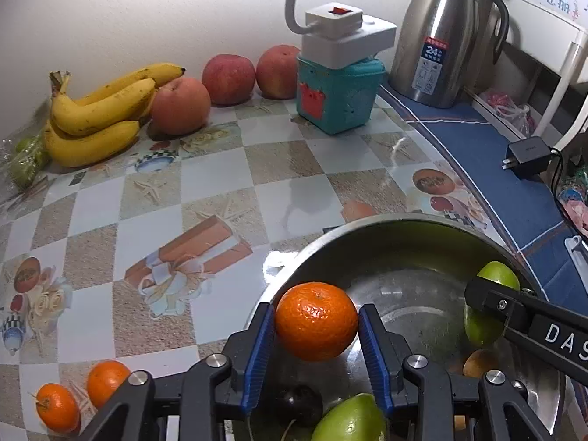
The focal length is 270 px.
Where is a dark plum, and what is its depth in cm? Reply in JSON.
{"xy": [300, 404], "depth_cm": 12.3}
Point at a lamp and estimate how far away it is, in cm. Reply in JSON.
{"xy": [337, 93], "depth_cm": 24.7}
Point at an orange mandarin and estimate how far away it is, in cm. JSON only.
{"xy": [316, 321], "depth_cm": 10.7}
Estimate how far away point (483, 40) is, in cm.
35.0
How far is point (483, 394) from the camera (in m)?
0.06
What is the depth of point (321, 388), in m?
0.15
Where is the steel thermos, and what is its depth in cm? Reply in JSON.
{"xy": [440, 31], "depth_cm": 28.7}
